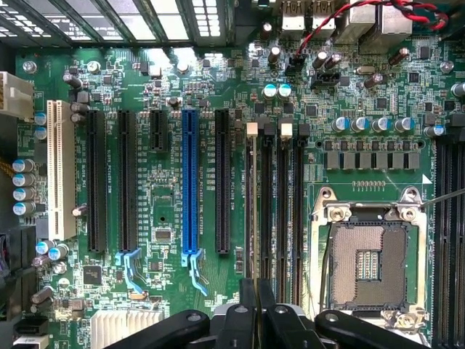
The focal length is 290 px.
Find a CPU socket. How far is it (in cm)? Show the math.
Location: (367, 265)
Endpoints: (309, 257), (426, 259)
Span in the image = sqrt((426 - 309)^2 + (259 - 257)^2) = 117 px
Physical span ≈ 7.8 cm
Distance from the camera = focal length * physical span / span in the image = 290 * 7.8 / 117 = 19.3 cm
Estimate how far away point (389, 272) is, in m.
0.19
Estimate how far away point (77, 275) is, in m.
0.19
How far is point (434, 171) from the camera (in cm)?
18.6
